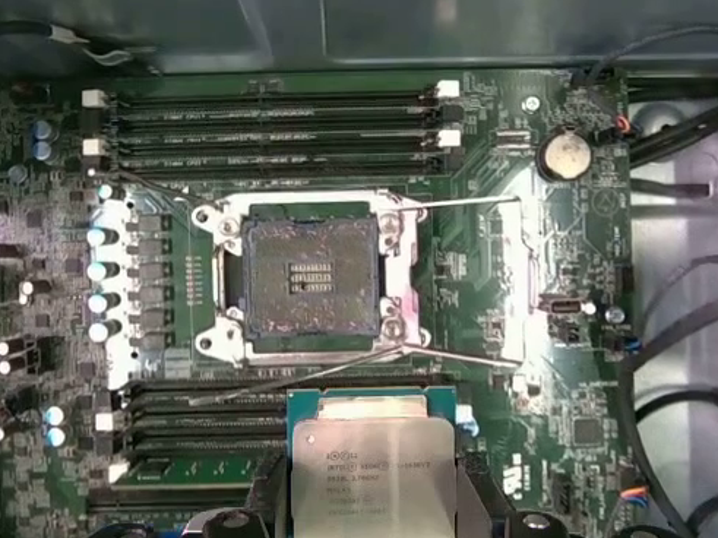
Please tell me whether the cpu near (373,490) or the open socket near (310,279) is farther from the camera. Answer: The open socket is further.
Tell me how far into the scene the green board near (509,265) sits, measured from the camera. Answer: Around 0.261 m.
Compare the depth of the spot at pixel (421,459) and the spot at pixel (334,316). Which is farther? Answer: The spot at pixel (334,316) is deeper.
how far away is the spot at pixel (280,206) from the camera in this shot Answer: Somewhere near 0.255 m.
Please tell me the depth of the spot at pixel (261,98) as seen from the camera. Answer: Looks like 0.250 m.
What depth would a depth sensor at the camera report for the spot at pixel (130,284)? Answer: That's 0.254 m.
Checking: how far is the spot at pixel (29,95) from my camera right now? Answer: Maybe 0.249 m.
